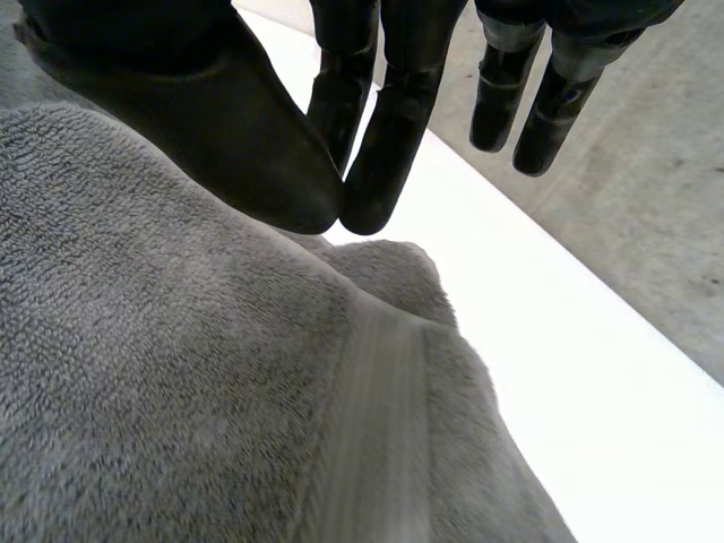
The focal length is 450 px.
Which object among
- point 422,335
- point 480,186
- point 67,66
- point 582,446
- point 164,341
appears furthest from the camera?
point 480,186

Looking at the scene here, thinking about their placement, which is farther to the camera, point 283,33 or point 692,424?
point 283,33

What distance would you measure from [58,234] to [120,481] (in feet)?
0.285

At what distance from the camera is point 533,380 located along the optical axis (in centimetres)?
36.3

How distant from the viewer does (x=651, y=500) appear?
317 millimetres

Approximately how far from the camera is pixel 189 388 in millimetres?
143

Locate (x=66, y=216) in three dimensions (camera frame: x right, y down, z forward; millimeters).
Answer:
(-104, -18, 157)

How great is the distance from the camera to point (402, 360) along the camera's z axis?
0.613 feet

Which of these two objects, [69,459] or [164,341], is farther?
[164,341]

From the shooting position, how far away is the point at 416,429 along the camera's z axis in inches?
6.34

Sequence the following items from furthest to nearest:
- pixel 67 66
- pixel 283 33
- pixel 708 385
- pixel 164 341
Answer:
1. pixel 283 33
2. pixel 708 385
3. pixel 164 341
4. pixel 67 66

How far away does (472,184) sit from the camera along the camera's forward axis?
60.9 cm

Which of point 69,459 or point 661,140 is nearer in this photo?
point 69,459

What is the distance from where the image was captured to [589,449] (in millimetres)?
331

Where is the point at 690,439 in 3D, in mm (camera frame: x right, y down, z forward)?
(288, 149, 382)

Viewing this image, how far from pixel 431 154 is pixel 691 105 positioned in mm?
303

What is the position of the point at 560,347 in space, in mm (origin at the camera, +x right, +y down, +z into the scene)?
(186, 74, 408)

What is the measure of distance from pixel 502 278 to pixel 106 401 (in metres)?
0.391

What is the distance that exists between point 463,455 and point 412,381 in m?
0.034

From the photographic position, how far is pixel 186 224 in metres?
0.185

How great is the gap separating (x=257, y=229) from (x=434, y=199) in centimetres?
35.3

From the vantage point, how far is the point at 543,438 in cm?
32.3

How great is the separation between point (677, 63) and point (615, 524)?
479 mm
